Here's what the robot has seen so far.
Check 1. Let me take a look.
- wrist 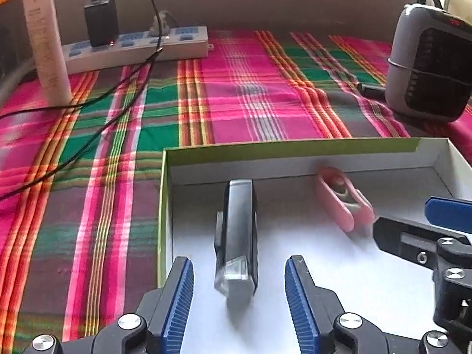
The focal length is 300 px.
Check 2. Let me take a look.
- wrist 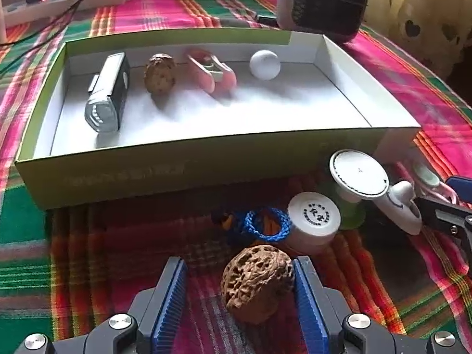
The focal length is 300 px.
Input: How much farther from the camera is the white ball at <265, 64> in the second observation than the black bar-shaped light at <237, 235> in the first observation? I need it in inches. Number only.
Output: 2.9
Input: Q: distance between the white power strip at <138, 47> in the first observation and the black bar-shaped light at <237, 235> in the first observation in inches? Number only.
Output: 12.7
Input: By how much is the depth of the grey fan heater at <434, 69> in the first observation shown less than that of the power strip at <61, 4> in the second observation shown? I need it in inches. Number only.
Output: 3.2
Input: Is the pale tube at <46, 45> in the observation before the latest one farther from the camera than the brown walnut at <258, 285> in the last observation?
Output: Yes.
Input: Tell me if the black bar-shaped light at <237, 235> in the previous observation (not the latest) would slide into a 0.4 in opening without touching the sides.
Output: No.
